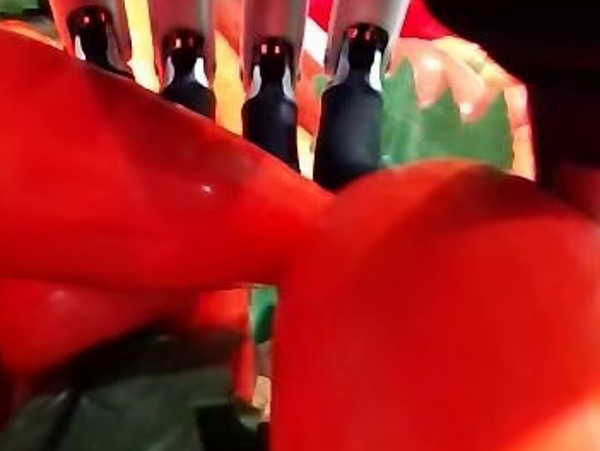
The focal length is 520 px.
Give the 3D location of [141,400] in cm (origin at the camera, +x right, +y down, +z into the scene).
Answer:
(-2.4, 2.6, 7.8)

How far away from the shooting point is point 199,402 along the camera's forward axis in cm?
8.0

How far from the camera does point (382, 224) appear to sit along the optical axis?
0.245 feet

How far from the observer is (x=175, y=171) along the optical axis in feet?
0.230

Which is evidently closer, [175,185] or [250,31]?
[175,185]

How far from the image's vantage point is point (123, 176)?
0.067 metres

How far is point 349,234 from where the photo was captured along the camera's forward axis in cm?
7.6

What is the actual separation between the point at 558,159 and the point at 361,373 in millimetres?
41

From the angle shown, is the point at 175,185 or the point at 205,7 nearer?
the point at 175,185

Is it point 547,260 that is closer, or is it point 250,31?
point 547,260

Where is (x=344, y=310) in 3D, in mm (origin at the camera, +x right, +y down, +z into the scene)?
(6, 11, 70)

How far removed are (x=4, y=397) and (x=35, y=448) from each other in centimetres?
1.3

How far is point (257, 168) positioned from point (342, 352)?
29 millimetres

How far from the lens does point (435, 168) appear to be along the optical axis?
8.0cm

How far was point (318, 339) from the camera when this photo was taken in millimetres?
71

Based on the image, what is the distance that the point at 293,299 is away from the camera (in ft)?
0.254

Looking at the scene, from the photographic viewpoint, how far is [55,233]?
65 mm

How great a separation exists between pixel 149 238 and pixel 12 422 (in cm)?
3.6

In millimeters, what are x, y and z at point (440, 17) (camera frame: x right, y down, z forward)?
(17, -25, 63)

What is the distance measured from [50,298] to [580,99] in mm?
75
